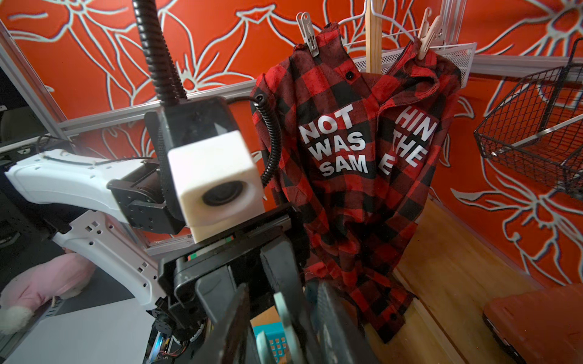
Q: Is the fingertip distance to the red-and-black shirt @ [347, 204] shorter than 0.15 m? True or false?
A: False.
Q: What planar move lines the claw up with the cream clothespin @ [425, 35], no forward motion? I need it in meters.
A: 0.233 to the right, 0.135 up
Q: Teleop check — nudging the hand 0.16 m forward, would it still be short of the cream clothespin @ [425, 35]? True or false?
A: True.
Q: How far is the grey-white clothespin @ [307, 35] beyond where the jaws currently end, along the gripper axis? I need it in meters. Digits only.
A: 0.294
Q: In the wrist view, how should the gripper be shifted to sit in line with the grey-white clothespin @ [307, 35]? I need it in meters.
A: 0.030 to the right, 0.129 up
